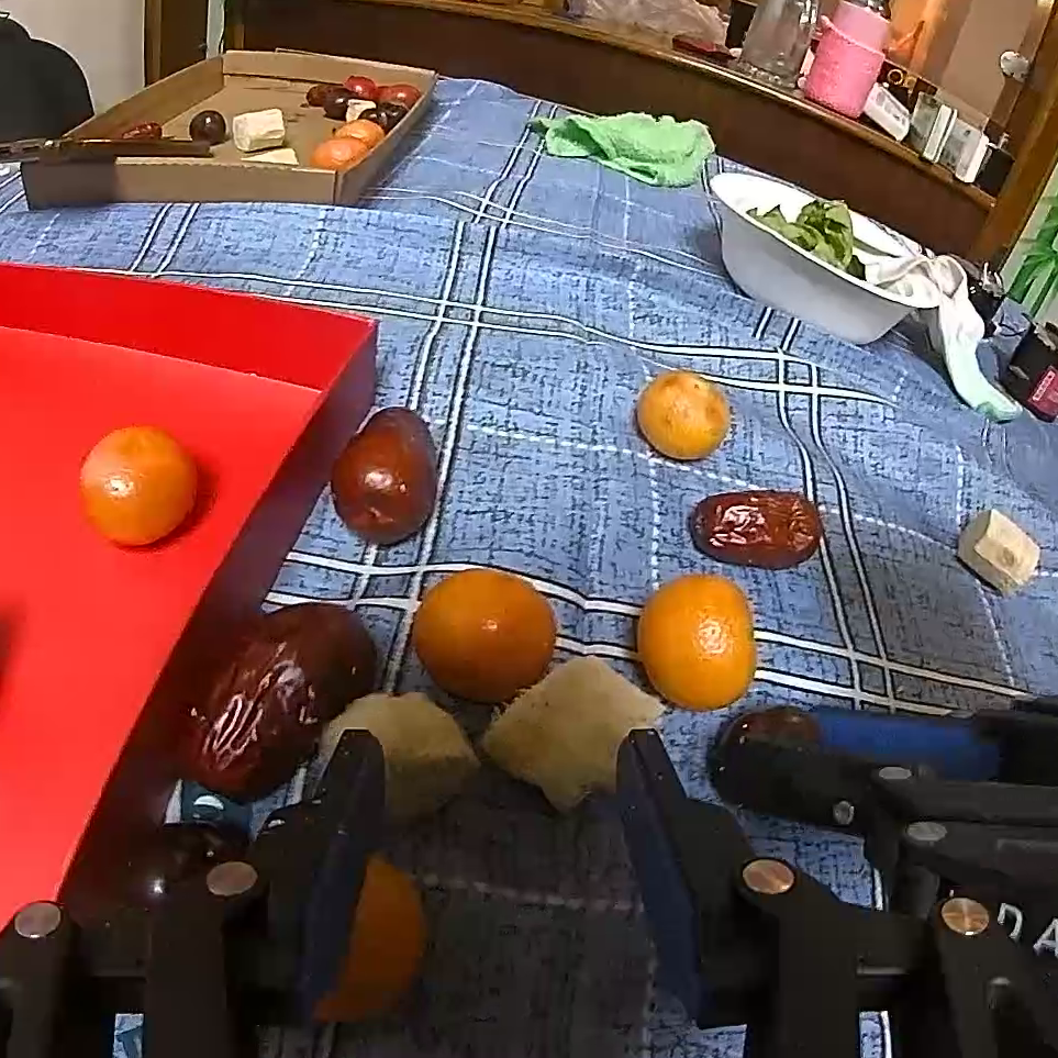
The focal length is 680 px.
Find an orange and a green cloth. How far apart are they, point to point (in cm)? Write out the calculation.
Orange: pixel (483, 631), depth ≈ 15.1 cm
Green cloth: pixel (655, 151), depth ≈ 45.9 cm
Gap in the image plane ≈ 37.5 cm
Depth gap = 45.9 - 15.1 = 30.8 cm
Straight-line distance = √(gap in the image plane² + depth gap²) = √(37.5² + 30.8²) = 48.5 cm
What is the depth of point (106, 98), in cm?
98.3
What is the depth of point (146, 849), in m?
0.119
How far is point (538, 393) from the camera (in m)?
0.246
